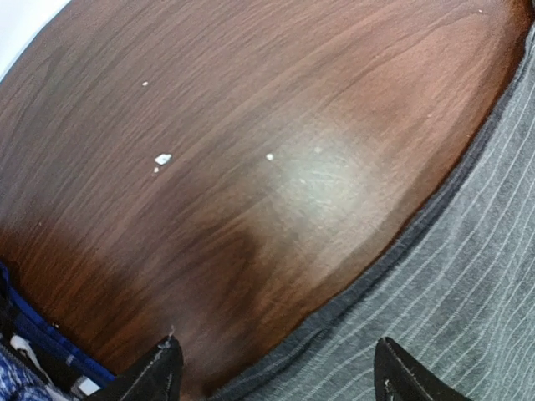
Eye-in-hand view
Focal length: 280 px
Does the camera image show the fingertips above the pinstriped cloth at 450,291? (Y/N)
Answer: N.
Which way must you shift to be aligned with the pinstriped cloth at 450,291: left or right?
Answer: right
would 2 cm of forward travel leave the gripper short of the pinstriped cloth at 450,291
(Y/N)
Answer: Y.
